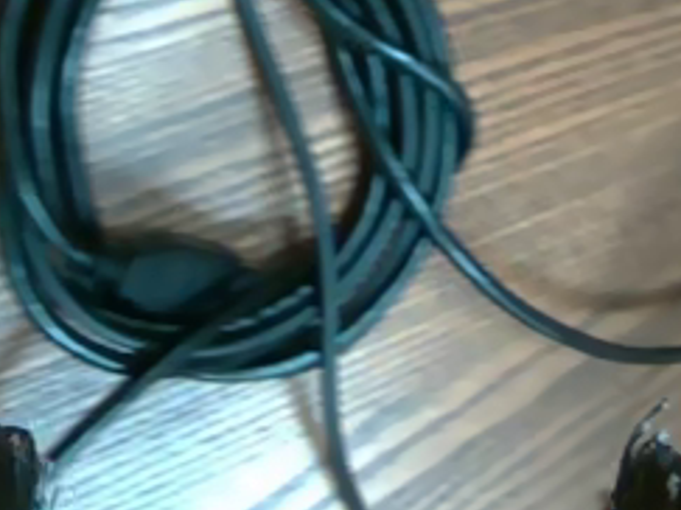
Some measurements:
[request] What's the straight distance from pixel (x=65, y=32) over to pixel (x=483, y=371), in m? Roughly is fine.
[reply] I get 0.14 m.
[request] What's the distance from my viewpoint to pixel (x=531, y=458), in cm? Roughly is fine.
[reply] Around 27 cm.
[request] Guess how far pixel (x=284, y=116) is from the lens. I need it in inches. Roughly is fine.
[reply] I'd say 8 in.
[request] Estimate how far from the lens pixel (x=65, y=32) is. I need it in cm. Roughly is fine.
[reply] 16 cm, roughly.
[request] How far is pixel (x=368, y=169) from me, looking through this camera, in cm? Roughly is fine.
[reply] It's roughly 22 cm from the lens.
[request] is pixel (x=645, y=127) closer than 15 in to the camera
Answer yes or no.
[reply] Yes.
